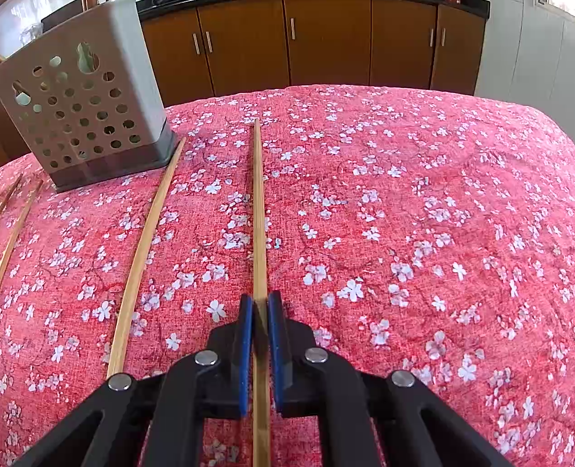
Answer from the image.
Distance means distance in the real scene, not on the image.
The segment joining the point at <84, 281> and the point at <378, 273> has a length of 17 centimetres.
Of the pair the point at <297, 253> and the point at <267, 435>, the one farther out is the point at <297, 253>.
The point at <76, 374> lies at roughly 10 centimetres from the camera.
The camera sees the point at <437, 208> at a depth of 17 centimetres.
